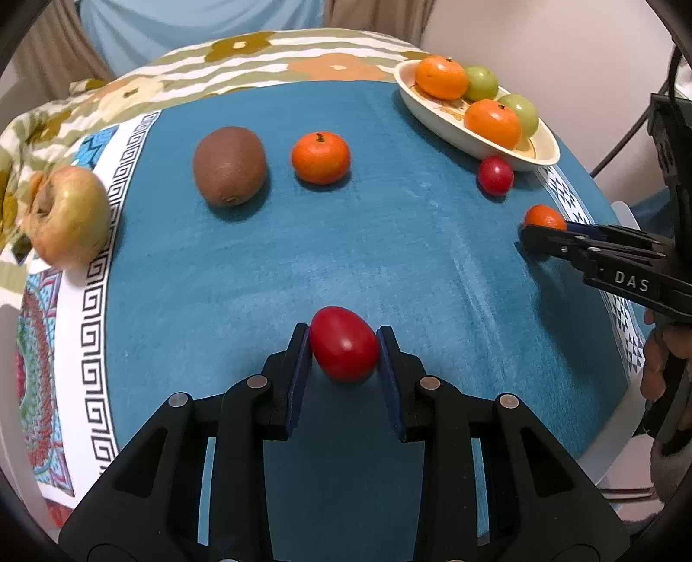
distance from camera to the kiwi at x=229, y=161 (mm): 135
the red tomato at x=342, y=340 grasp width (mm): 25
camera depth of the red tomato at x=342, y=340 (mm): 101
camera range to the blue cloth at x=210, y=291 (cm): 13.3
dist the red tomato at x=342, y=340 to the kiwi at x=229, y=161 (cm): 11.6
